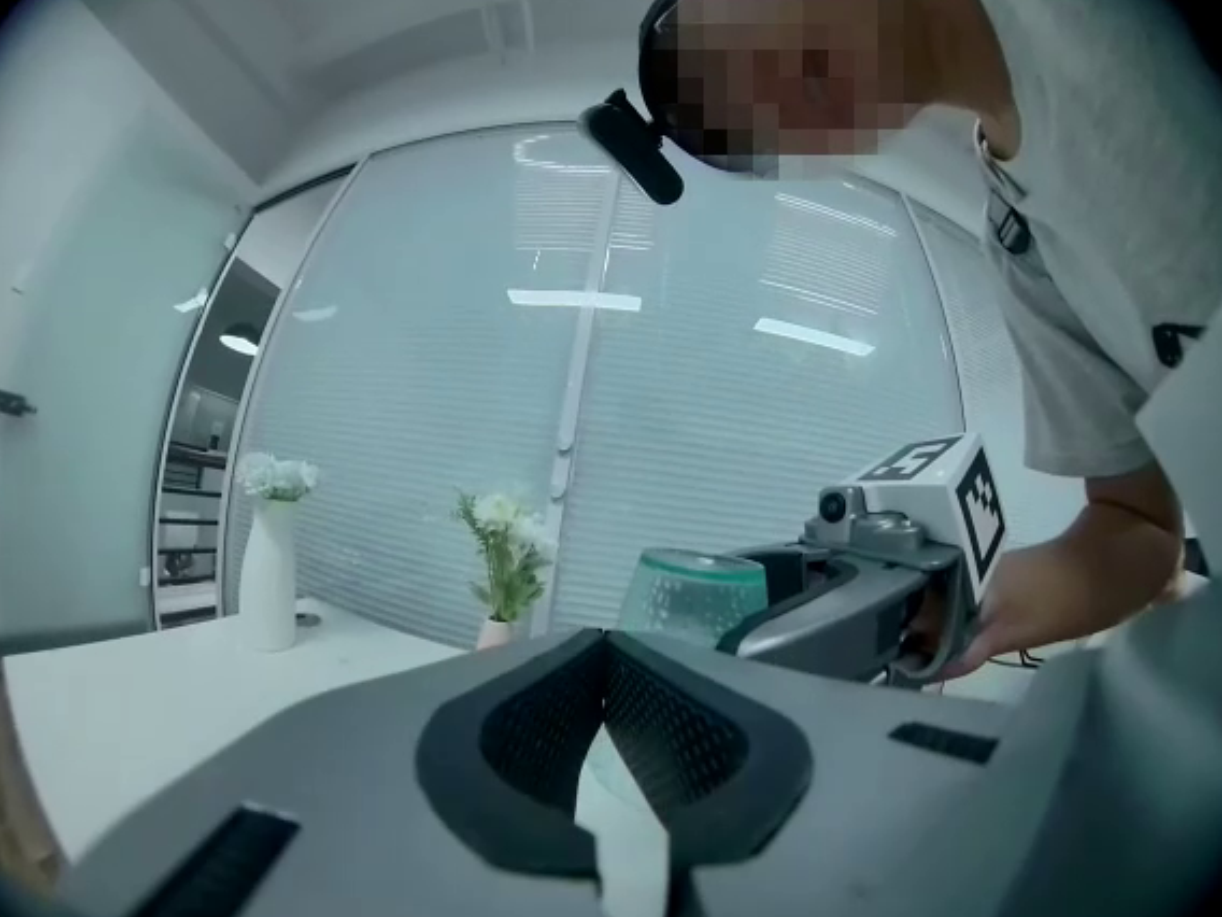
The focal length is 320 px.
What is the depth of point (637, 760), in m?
0.08
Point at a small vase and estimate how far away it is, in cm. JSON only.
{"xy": [495, 631], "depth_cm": 41.7}
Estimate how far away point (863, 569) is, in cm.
11.8
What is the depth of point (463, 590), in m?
0.64
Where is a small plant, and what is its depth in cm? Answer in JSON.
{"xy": [508, 537], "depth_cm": 46.5}
